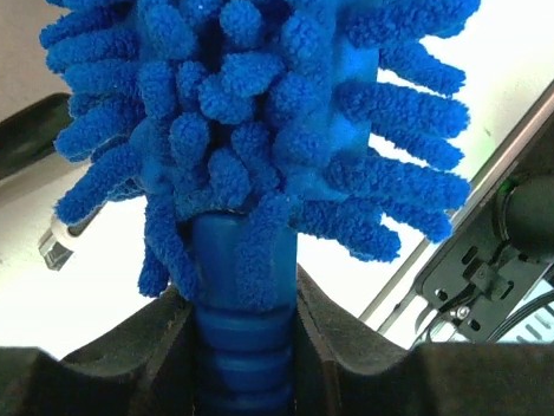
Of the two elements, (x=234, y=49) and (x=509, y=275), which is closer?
(x=234, y=49)

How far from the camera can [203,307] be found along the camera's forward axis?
10.2cm

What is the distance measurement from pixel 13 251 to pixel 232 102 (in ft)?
0.86

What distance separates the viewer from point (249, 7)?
84 mm

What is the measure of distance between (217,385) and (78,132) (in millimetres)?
63

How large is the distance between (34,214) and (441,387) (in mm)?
304

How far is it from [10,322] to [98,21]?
0.847 ft

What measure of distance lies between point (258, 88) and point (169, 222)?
3.6 cm

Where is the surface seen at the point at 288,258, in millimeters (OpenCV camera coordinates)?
(2, 11, 102)

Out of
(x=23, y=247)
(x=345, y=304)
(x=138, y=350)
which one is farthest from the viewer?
(x=345, y=304)

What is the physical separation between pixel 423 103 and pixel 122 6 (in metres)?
0.07

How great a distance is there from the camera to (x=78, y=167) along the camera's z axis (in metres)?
0.29

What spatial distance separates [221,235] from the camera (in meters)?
0.10

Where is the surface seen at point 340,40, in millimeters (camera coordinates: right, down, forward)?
(12, -33, 92)

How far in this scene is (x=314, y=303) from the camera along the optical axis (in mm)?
105

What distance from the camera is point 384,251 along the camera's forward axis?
9.5 centimetres

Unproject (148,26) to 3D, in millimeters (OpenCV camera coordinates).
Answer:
(-25, -35, 88)

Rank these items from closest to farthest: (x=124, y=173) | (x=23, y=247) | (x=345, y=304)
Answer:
(x=124, y=173), (x=23, y=247), (x=345, y=304)

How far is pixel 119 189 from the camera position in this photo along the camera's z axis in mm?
109

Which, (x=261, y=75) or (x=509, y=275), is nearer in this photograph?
(x=261, y=75)

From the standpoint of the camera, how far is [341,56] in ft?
0.30

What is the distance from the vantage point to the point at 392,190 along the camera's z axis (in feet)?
0.31

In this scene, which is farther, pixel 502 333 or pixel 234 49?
pixel 502 333
